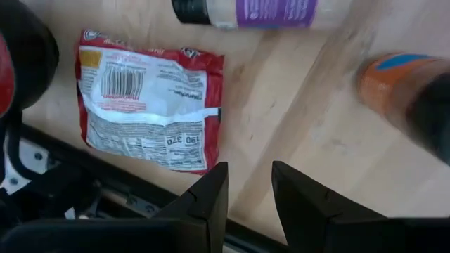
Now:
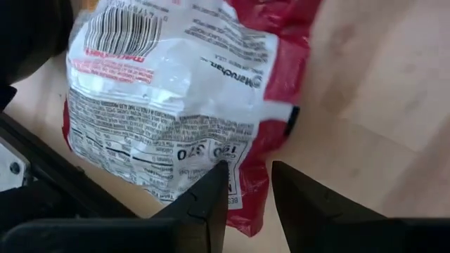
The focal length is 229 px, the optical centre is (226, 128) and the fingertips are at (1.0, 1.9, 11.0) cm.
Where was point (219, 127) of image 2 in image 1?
[186, 126]
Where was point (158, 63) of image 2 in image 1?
[147, 98]
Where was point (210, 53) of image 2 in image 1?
[173, 85]
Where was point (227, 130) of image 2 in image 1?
[190, 126]
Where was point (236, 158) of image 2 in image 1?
[199, 140]
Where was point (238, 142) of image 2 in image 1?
[198, 131]
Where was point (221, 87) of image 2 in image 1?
[182, 103]
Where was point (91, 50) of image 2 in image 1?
[106, 95]
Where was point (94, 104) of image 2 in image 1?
[117, 125]
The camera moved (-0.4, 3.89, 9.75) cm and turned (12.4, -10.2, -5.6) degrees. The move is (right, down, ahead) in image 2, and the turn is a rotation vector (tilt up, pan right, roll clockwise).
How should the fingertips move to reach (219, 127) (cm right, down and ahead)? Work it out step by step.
Match in image 1: (186, 126)
Lens distortion: small
Without the rotation = (186, 126) rotated by (-12.4, 10.2, 5.6) degrees = (225, 174)
Parallax in y = 174 - 127 = 47 px
Pixels from centre = 174 - 128 = 46 px
Depth = (focal length * move down - pixels from centre * move ahead) / parallax = (229 * 3.89 - 46 * 9.75) / 47 = (890.81 - 448.5) / 47 = 442.31 / 47 = 9.4 cm
Right of the camera = (x - centre x) * depth / focal length = (219 - 226) * 9.4 / 229 = -0.3 cm
Down from the camera = (y - centre y) * depth / focal length = (127 - 128) * 9.4 / 229 = 0.0 cm
From the fingertips = (right, down, depth) - fingertips = (-0.3, 0.0, 9.4) - (1.0, 1.9, 11.0) = (-1.3, -1.9, -1.6) cm
Between the fingers? no
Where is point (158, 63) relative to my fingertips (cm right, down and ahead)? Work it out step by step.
Match in image 1: (147, 98)
Lens distortion: small
Without the rotation = (147, 98) rotated by (-12.4, 10.2, 5.6) degrees = (192, 143)
Parallax in y = 143 - 63 = 80 px
Pixels from centre = 143 - 128 = 15 px
Depth = (focal length * move down - pixels from centre * move ahead) / parallax = (229 * 3.89 - 15 * 9.75) / 80 = (890.81 - 146.25) / 80 = 744.56 / 80 = 9.3 cm
Right of the camera = (x - centre x) * depth / focal length = (158 - 226) * 9.3 / 229 = -2.8 cm
Down from the camera = (y - centre y) * depth / focal length = (63 - 128) * 9.3 / 229 = -2.6 cm
From the fingertips = (right, down, depth) - fingertips = (-2.8, -2.6, 9.3) - (1.0, 1.9, 11.0) = (-3.8, -4.5, -1.7) cm
Between the fingers? no
